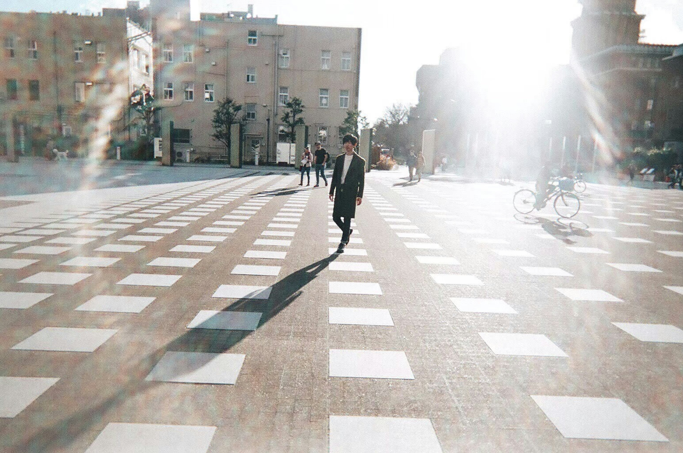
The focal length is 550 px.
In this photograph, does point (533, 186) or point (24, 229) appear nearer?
point (24, 229)

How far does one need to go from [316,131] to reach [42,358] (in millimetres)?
49936

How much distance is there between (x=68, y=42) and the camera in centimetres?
4959

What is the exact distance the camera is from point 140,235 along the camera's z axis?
34.2 ft

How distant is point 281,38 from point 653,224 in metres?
44.8

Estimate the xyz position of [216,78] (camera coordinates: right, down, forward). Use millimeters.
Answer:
(-12325, -14520, 53844)

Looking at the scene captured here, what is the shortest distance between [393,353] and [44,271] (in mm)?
5090

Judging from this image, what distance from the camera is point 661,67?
6519 cm

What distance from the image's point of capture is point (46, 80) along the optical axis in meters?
49.7

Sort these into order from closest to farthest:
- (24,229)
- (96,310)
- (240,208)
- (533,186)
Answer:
(96,310) < (24,229) < (240,208) < (533,186)

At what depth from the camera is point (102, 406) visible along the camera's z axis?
3521mm

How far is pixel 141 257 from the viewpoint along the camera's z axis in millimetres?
8367

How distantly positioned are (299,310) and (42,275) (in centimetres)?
356

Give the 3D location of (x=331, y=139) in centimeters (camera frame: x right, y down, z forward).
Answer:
(-98, -844, 5322)

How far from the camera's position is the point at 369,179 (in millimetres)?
34156

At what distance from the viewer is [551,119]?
74625 mm

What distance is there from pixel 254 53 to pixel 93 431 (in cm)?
5422

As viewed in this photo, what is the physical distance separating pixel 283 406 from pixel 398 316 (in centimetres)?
236

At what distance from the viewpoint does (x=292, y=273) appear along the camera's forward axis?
7574 mm

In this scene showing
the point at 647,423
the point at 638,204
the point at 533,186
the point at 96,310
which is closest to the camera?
the point at 647,423

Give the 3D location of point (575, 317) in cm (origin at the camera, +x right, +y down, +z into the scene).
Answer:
(254, 99, 594)

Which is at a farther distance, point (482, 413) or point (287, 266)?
point (287, 266)

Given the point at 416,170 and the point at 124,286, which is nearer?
the point at 124,286
